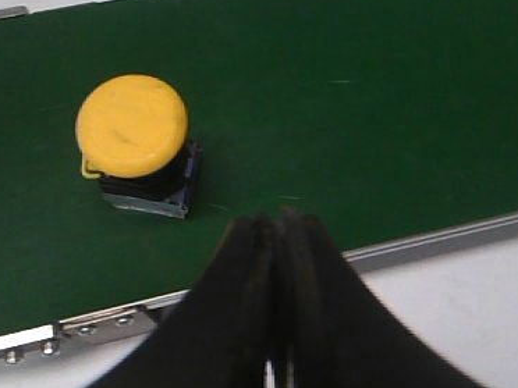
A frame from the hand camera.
Estimate how far from the lens the yellow button is. Measure in inches. No need to be exact. Digits only.
10
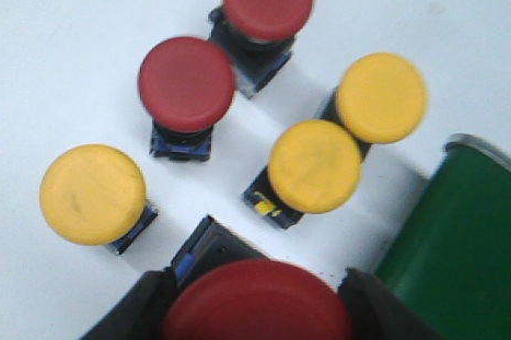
Estimate how far from the lens the yellow button located at (x=92, y=188) is. Measure in inches. No need to be exact. Digits only.
8
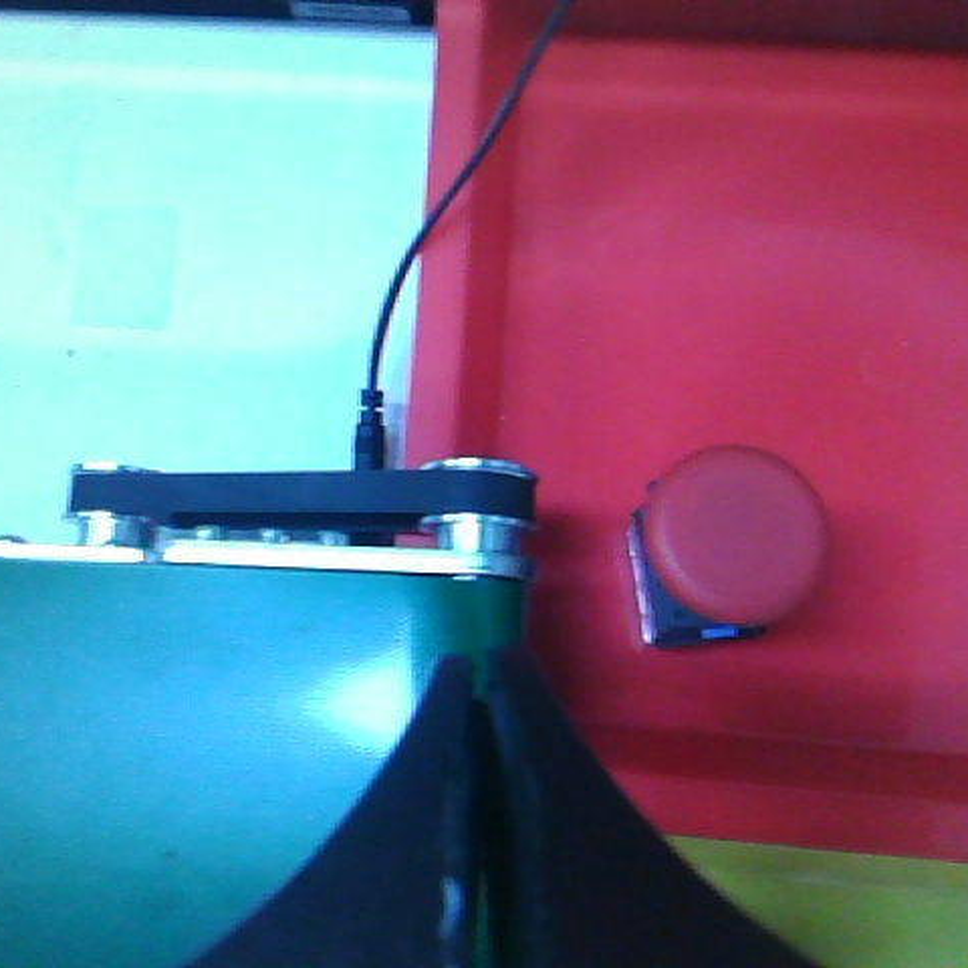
Estimate how far from the lens the red tray is. Measure in inches. No need to be exact. Digits only.
12
